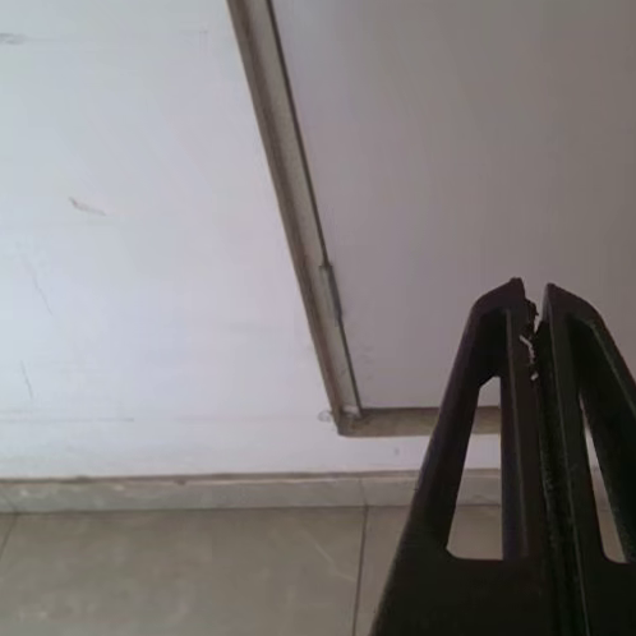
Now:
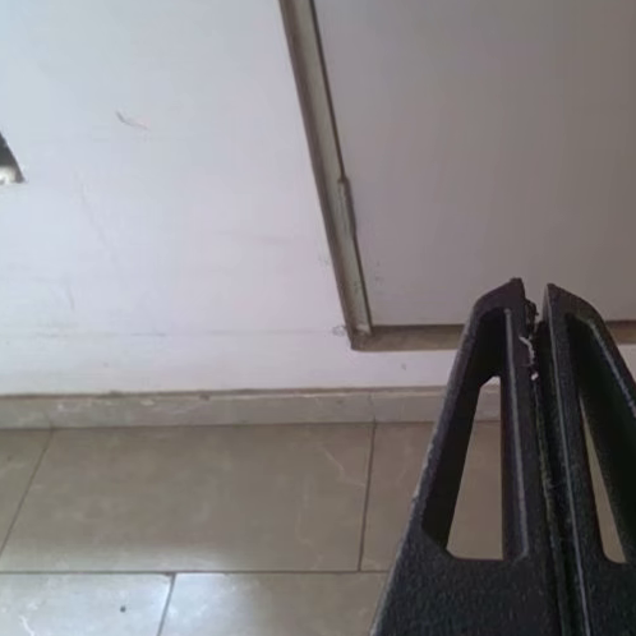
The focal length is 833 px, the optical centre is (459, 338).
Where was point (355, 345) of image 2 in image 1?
[343, 430]
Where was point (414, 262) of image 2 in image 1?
[407, 345]
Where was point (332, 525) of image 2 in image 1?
[319, 628]
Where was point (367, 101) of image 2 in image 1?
[351, 181]
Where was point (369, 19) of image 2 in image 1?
[353, 95]
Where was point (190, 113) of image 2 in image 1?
[152, 197]
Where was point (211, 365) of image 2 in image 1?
[186, 450]
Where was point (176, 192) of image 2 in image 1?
[140, 278]
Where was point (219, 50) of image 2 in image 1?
[181, 131]
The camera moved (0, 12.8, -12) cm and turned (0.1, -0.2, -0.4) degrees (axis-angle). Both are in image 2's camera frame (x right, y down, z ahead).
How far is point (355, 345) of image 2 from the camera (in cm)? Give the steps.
In image 1: (343, 430)
Lens distortion: small
Without the rotation = (343, 430) rotated by (-0.1, 0.2, 0.4) degrees = (345, 431)
Parallax in y = 431 - 345 = 86 px
Pixels from centre = 431 - 338 = 93 px
Depth = (focal length × move down - pixels from centre × move ahead) / parallax = (833 × 12.8 - 93 × (-12)) / 86 = (10662.4 - (-1116)) / 86 = 11778.4 / 86 = 137.0 cm
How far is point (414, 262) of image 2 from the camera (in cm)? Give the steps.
In image 1: (407, 345)
Lens distortion: small
Without the rotation = (407, 345) rotated by (-0.1, 0.2, 0.4) degrees = (410, 346)
Parallax in y = 346 - 262 = 84 px
Pixels from centre = 346 - 338 = 8 px
Depth = (focal length × move down - pixels from centre × move ahead) / parallax = (833 × 12.8 - 8 × (-12)) / 84 = (10662.4 - (-96)) / 84 = 10758.4 / 84 = 128.1 cm
